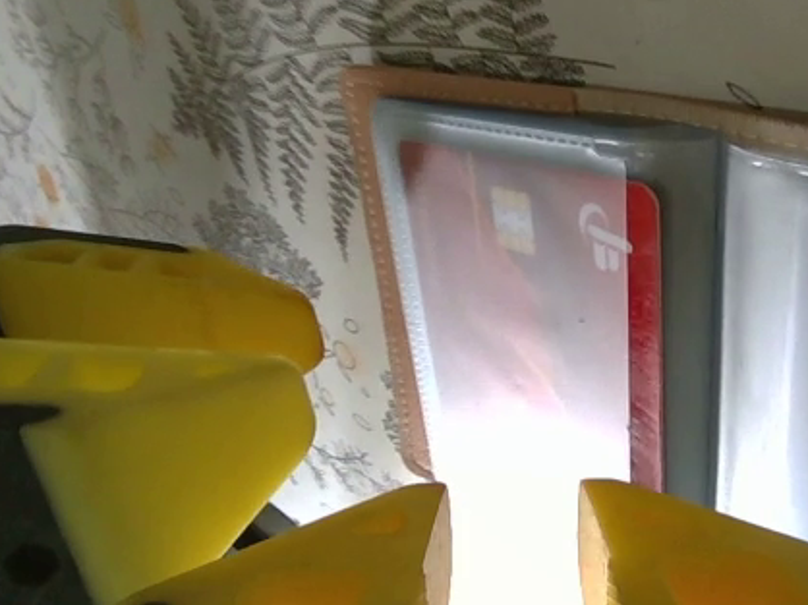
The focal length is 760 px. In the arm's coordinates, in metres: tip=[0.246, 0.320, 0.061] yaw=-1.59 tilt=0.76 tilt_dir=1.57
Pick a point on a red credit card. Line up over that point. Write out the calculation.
Red credit card: at (542, 312)
Going straight down, the gripper lands at: (663, 392)
Error right in the picture ≈ -0.022 m
Error up in the picture ≈ 0.006 m
Picture right, in the arm's axes = (cos(yaw), sin(yaw)) = (cos(-1.59), sin(-1.59)) = (-0.019, -1.000)
Picture up, in the arm's axes = (-sin(yaw), cos(yaw)) = (1.000, -0.019)
Move = error right × picture right + error up × picture up = -0.022 × (-0.019, -1.000) + 0.006 × (1.000, -0.019) = (0.006, 0.022) m
New position = tip + move = (0.246, 0.320) + (0.006, 0.022) = (0.252, 0.342) m
Length of the move = √(0.006² + 0.022²) = 0.023 m
Lined up before moving (within 0.02 m)? 0.023 ≥ 0.02, so no
